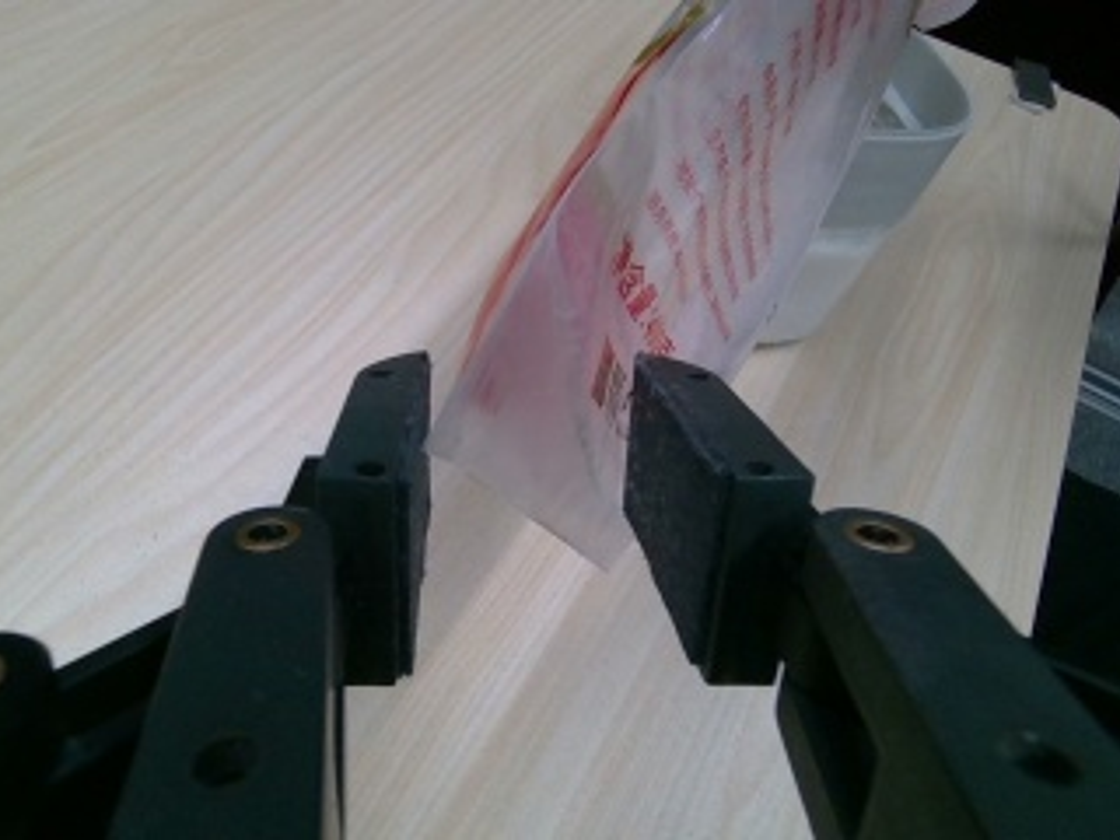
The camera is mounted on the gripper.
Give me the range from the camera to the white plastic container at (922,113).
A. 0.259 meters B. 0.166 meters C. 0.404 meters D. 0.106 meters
A
